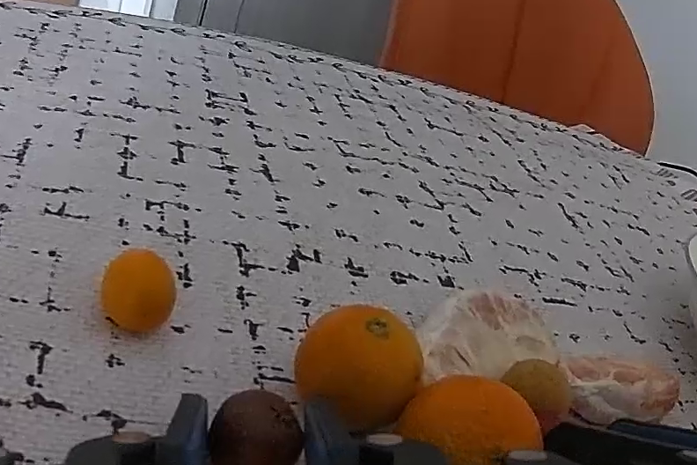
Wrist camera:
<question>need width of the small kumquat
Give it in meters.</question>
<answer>0.024m</answer>
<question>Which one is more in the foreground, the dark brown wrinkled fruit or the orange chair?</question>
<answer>The dark brown wrinkled fruit</answer>
